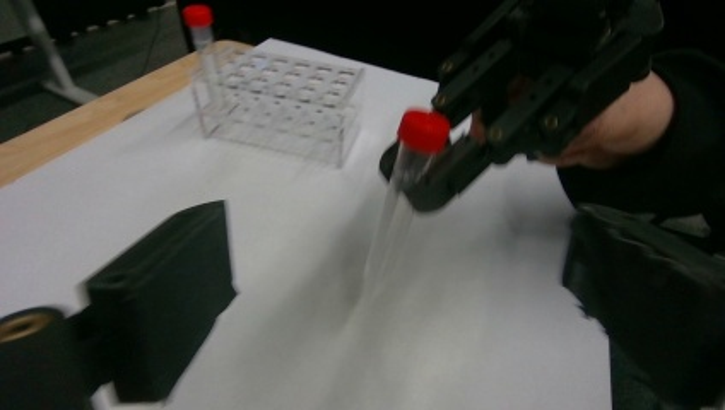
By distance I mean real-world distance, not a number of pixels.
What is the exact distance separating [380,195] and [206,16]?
0.721 ft

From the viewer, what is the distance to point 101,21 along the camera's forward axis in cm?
198.0

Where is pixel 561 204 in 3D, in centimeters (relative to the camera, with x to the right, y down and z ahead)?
(19.6, -0.2, 36.4)

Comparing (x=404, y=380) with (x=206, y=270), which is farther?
(x=404, y=380)

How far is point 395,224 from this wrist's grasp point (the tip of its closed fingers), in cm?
7.4

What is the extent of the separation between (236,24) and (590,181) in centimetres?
148.5

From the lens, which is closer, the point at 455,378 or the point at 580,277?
the point at 580,277

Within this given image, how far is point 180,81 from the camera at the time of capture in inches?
20.44

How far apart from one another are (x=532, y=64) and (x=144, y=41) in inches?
91.05

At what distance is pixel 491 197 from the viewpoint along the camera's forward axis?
0.365 m

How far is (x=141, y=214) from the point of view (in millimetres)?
315

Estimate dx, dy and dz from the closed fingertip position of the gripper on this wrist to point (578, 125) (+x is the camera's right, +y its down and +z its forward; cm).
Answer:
(8.4, -4.2, 4.7)

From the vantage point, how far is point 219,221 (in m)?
0.085

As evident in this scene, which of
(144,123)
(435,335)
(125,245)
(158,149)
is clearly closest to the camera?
(435,335)

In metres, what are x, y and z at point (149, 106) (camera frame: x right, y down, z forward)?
(-0.249, -0.116, 0.432)

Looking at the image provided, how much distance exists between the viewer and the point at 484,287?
11.36 inches

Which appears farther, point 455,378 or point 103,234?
point 103,234

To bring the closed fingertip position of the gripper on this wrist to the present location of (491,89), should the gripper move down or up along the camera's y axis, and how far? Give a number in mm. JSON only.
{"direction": "up", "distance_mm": 69}

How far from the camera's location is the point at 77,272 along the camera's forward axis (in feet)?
0.889

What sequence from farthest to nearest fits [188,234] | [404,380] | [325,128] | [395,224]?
[325,128]
[404,380]
[395,224]
[188,234]

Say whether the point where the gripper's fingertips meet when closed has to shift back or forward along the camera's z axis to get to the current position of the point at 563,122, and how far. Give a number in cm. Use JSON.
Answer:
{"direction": "forward", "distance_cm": 4.1}

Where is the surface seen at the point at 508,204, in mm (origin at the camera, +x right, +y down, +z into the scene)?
(141, -2, 360)

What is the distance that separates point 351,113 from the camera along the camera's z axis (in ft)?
1.270

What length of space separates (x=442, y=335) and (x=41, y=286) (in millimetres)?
284

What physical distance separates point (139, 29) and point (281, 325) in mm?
2414

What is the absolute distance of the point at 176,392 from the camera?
22.0cm

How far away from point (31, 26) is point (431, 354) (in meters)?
1.801
